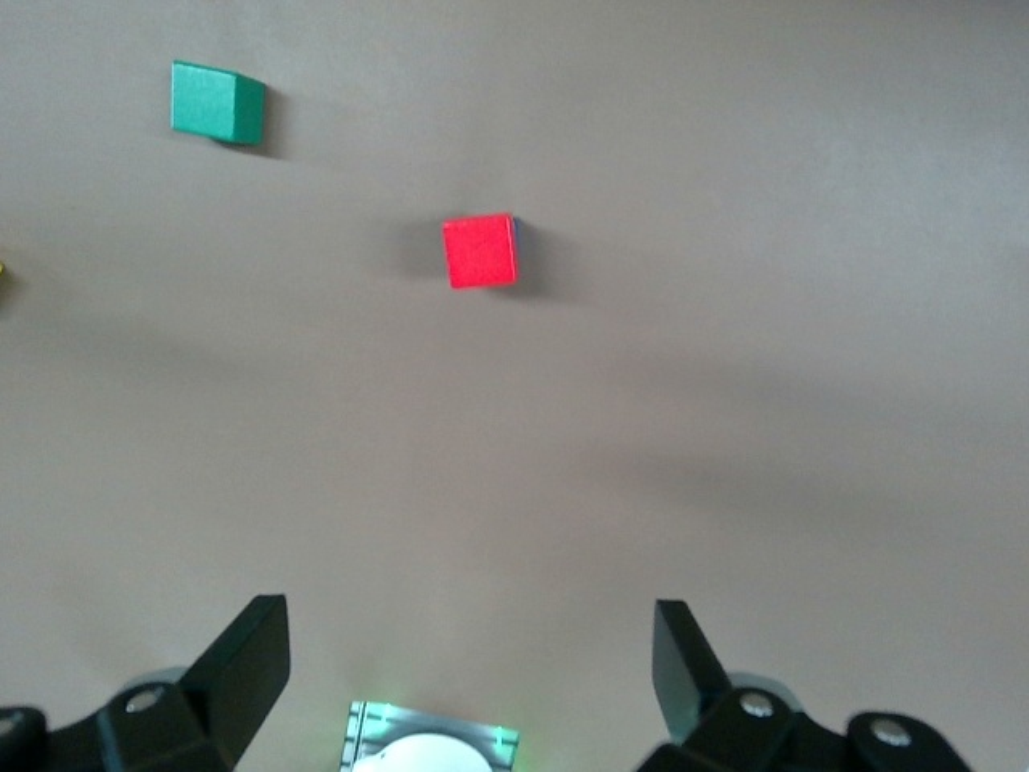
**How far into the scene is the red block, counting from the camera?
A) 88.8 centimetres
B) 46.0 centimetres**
B)

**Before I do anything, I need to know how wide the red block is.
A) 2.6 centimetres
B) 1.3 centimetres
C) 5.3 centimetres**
C)

